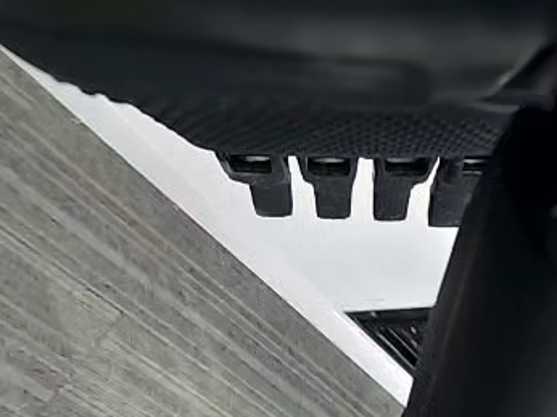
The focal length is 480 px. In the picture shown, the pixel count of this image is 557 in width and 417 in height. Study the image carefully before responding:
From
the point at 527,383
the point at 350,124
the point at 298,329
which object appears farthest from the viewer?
the point at 298,329

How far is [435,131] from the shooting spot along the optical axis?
0.068 metres

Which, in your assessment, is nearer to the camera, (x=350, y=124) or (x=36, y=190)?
(x=350, y=124)

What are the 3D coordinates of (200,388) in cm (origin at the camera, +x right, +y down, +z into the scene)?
(-10.7, 24.4, 64.8)

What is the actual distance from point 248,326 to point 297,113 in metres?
0.653

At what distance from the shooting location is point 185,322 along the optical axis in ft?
2.161

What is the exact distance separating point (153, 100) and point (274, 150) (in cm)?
2.4

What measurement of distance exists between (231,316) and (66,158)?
0.907 ft

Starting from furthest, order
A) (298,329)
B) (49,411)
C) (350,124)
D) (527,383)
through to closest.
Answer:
(298,329) > (49,411) > (350,124) > (527,383)

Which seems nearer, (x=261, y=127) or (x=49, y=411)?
(x=261, y=127)

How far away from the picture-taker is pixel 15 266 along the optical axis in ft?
1.948

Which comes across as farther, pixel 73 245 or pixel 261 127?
pixel 73 245

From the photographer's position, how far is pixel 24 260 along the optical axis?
1.965 ft

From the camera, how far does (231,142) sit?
8.2 centimetres

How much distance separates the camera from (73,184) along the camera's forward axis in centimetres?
63.6

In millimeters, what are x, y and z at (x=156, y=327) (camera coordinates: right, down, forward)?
(-156, 155, 641)

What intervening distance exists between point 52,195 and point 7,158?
0.056 m

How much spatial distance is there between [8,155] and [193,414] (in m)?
0.377

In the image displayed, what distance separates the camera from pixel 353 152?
0.080m

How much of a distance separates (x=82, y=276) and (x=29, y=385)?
0.137m

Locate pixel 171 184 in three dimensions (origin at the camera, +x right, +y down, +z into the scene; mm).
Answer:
(-129, -27, 643)

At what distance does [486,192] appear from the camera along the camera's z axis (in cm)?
4.8

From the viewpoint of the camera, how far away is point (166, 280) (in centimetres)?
65.9
